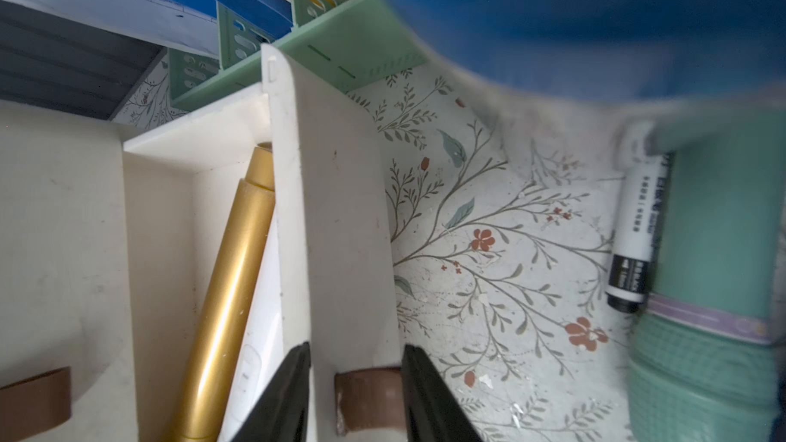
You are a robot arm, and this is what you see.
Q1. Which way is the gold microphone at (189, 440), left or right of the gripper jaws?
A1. For the gold microphone at (189, 440), it's left.

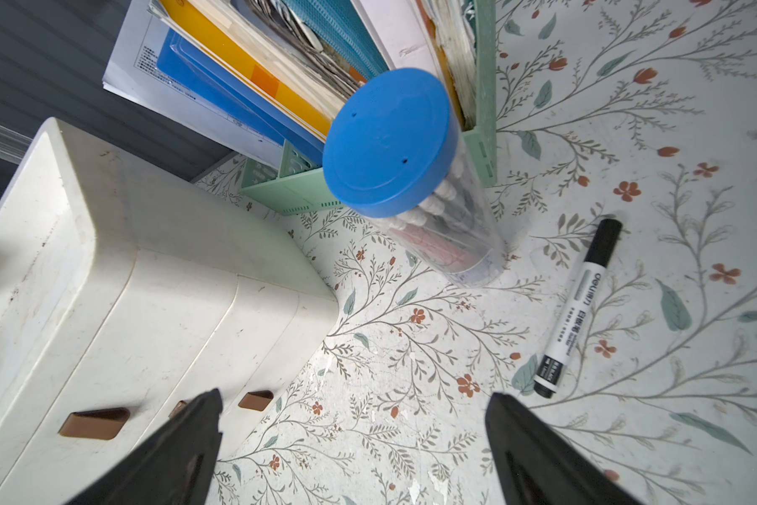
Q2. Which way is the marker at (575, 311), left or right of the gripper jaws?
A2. For the marker at (575, 311), it's right.

